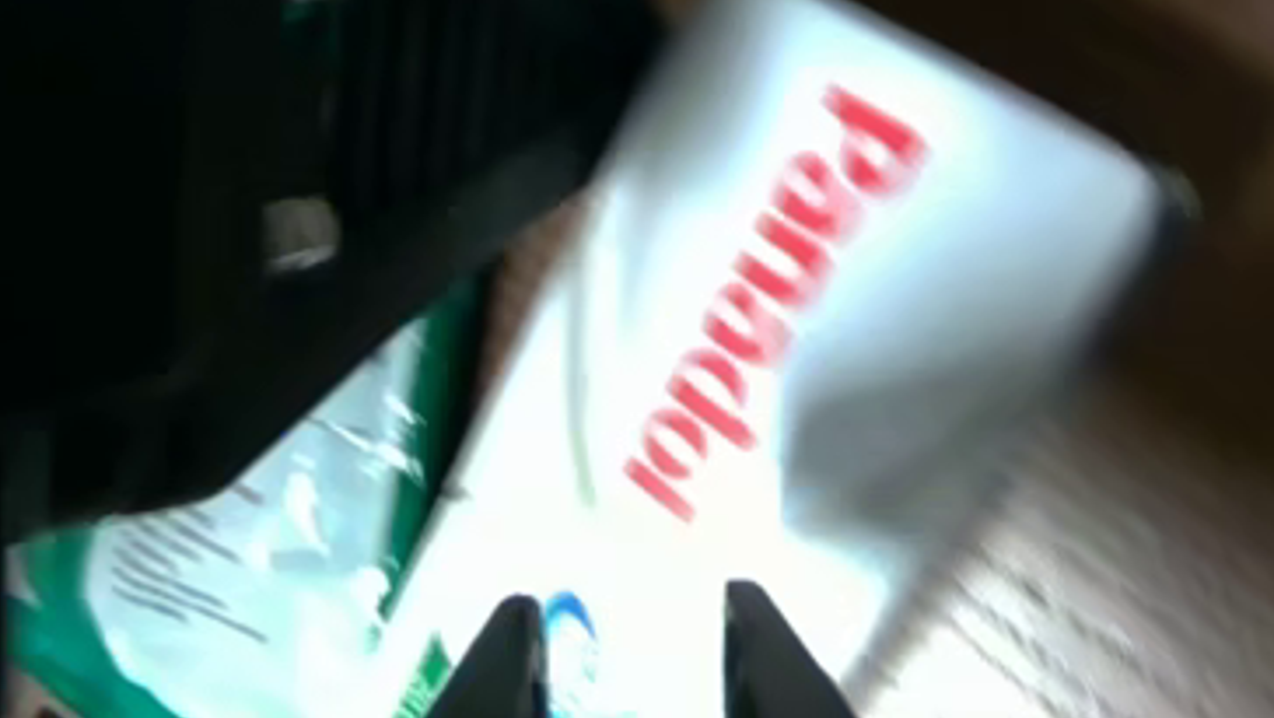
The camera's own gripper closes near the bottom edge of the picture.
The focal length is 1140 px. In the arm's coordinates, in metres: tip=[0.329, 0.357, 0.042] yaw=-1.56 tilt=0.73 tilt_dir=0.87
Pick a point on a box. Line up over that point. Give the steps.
Box: at (845, 351)
Going straight down, the gripper lands at: (820, 581)
Offset right in the picture: about 0.004 m
Offset up in the picture: about 0.027 m
Picture right, in the arm's axes = (cos(yaw), sin(yaw)) = (cos(-1.56), sin(-1.56)) = (0.011, -1.000)
Picture up, in the arm's axes = (-sin(yaw), cos(yaw)) = (1.000, 0.011)
Move = offset right * picture right + offset up * picture up = 0.004 * (0.011, -1.000) + 0.027 * (1.000, 0.011) = (0.027, -0.004) m
Target = tip + move = (0.329, 0.357) + (0.027, -0.004) = (0.356, 0.353) m
Length of the move = sqrt(0.027^2 + (-0.004)^2) = 0.027 m
Already lined up (within 0.02 m)? 0.027 >= 0.02, so no
